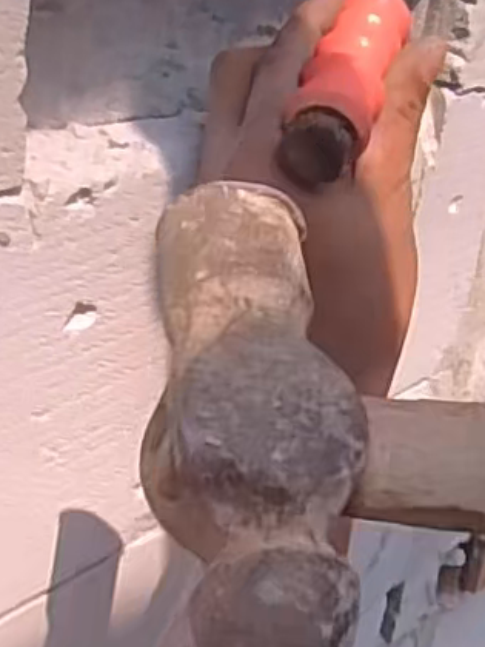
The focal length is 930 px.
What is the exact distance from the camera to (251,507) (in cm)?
16.4

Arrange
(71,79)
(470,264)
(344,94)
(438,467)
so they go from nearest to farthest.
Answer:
(438,467) < (344,94) < (71,79) < (470,264)

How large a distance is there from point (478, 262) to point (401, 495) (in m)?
0.41

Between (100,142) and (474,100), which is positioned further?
(474,100)

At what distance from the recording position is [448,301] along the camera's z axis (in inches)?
21.92

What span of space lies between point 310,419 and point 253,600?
0.03m

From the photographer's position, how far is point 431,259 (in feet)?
1.73

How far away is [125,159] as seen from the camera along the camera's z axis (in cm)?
34.6

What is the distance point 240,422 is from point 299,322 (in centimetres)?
3.9

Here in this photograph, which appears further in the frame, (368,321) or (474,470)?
(368,321)

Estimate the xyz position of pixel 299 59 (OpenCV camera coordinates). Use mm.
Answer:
(21, -96, 330)

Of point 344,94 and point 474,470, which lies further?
point 344,94

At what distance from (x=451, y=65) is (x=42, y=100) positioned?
218mm

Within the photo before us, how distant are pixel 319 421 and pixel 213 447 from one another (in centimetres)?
2.1

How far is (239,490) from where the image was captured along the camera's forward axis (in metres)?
0.16

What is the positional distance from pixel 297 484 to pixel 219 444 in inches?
0.60

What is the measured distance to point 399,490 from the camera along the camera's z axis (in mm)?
184

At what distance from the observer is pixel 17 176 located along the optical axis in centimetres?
31.2

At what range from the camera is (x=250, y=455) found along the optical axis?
163mm

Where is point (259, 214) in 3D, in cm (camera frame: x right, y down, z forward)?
(0.4, -2.4, 20.8)

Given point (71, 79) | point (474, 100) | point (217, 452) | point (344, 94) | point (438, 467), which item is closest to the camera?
point (217, 452)

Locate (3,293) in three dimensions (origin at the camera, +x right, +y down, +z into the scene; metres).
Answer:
(-0.083, -0.011, 0.331)

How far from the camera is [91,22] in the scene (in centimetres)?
34.4
